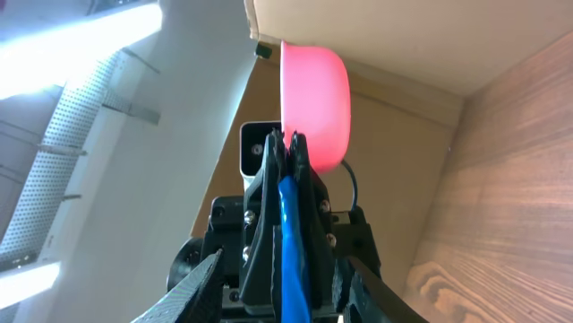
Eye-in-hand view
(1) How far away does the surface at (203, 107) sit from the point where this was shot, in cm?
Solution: It's about 236.2 cm away.
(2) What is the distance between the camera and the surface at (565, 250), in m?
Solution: Estimated at 0.433 m.
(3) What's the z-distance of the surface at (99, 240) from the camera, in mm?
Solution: About 2276 mm.
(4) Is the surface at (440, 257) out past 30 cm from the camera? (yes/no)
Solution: yes
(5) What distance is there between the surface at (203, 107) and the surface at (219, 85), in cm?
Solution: Roughly 22.0 cm.
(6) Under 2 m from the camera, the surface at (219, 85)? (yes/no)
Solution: no
